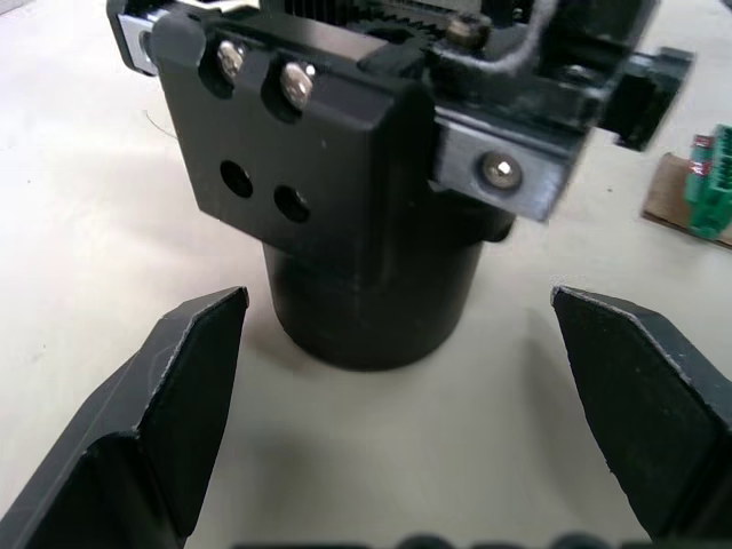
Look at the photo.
- I want to know how far the table @ (93,229) is from the camera. Use millimeters.
- 125 millimetres
- Is pixel (118,469) in front of pixel (219,466), as seen from the camera?
- yes
- At what distance from the camera does pixel (607,270) appear (millimeters)?
- 122 millimetres
- Distance of pixel (382,519) from camera < 30 millimetres?
- no
- What is the depth value of pixel (588,427) (millimeters)?
- 90 millimetres
